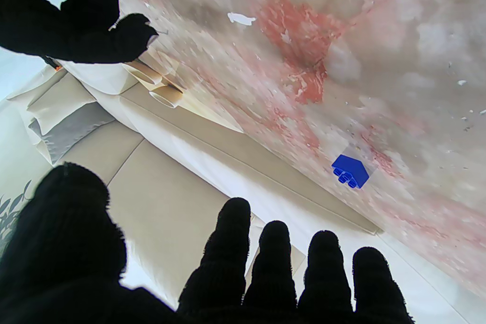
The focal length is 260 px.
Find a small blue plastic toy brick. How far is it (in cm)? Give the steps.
Location: (350, 172)
Edge pixels: (336, 160), (364, 183)
Span in the image = √((364 - 336)² + (183 - 160)²) = 36 px
Actual span ≈ 4.2 cm
Depth = focal length × actual span / span in the image = 260 × 4.2 / 36 = 30.3 cm
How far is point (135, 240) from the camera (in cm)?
53.7
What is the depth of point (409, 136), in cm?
19.4
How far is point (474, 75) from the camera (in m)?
0.12
